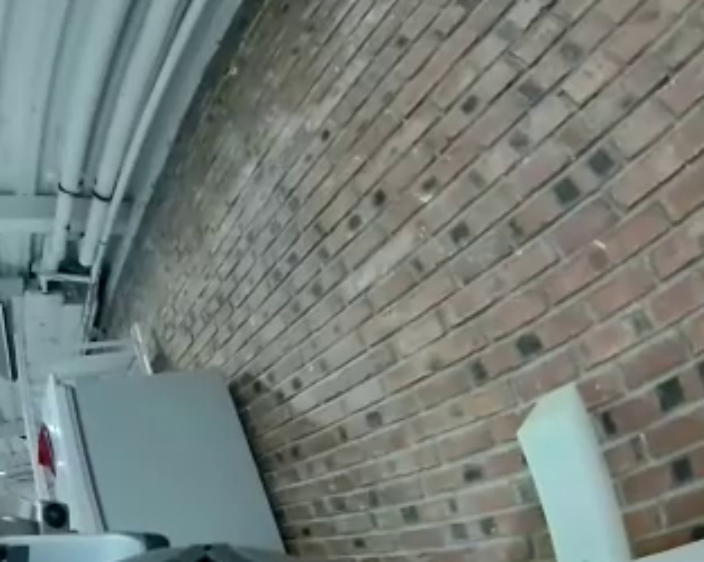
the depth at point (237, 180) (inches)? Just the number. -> 45.0
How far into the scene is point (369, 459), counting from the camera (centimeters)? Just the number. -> 78.5
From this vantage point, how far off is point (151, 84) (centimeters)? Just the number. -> 115.9
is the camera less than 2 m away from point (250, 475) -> Yep
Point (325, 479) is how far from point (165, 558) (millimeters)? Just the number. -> 899
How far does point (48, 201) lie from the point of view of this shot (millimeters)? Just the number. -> 1427
